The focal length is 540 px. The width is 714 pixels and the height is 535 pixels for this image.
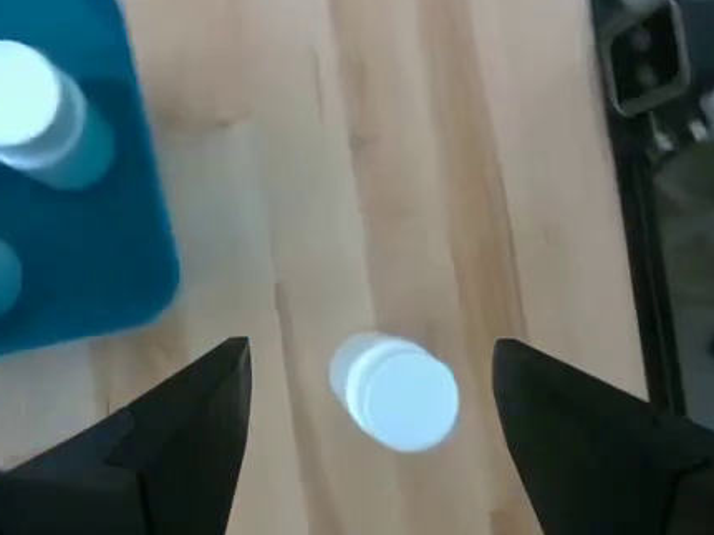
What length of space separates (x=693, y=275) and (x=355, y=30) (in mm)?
240

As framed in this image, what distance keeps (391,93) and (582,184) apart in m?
0.119

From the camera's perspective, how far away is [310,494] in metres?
0.267

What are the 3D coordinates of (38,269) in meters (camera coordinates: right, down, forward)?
(-0.147, 0.001, 0.239)

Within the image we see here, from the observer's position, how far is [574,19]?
12.14 inches

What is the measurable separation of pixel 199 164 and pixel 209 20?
0.244ft

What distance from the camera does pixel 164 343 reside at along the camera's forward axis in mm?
258

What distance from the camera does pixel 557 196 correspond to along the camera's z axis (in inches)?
11.94

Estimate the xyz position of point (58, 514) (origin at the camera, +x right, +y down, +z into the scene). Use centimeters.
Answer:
(-2.4, 2.0, 4.1)

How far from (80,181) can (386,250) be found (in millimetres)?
150

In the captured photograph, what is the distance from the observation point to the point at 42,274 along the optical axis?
23.9 cm

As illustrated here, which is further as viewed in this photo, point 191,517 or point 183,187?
point 183,187

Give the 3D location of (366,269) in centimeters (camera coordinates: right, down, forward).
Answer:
(0.5, 0.1, 27.9)

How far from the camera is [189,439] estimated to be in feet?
0.226

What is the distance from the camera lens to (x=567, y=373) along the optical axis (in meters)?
0.089

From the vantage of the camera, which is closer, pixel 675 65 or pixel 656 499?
pixel 656 499

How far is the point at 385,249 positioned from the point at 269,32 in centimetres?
12.7

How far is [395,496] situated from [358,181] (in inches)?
6.41

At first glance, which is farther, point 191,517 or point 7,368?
point 7,368

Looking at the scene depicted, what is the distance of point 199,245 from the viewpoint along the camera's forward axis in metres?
0.262

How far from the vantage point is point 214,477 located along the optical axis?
0.261 ft
